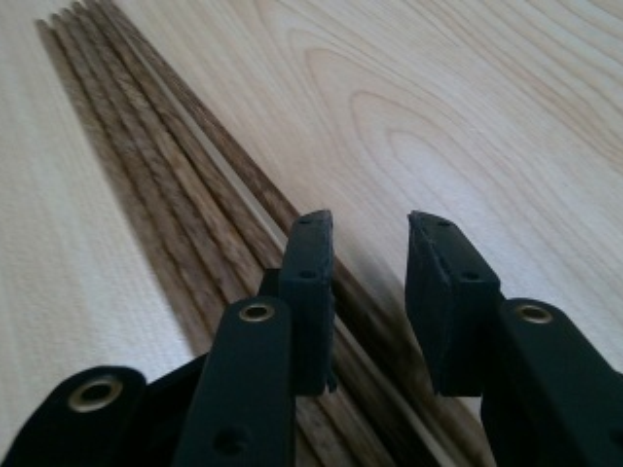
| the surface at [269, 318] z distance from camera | 7 cm |
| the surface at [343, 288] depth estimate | 12 cm |
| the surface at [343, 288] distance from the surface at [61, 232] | 9 cm |
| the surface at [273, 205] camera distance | 13 cm |
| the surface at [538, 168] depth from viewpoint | 12 cm |
